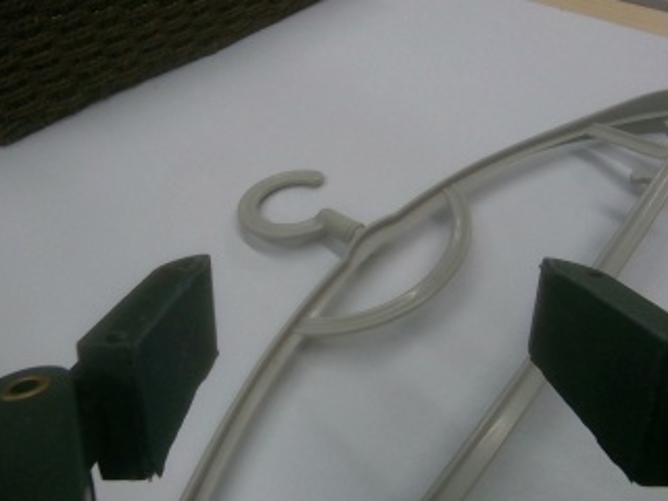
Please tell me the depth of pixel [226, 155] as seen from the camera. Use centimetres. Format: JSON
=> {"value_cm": 30.9}
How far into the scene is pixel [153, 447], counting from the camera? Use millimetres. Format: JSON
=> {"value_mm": 70}
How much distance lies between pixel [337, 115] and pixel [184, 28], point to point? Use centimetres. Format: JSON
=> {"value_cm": 16.4}
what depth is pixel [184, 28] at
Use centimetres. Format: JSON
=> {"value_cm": 37.8}
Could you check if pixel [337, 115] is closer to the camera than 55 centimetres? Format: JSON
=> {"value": true}
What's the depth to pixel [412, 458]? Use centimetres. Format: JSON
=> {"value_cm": 17.7}
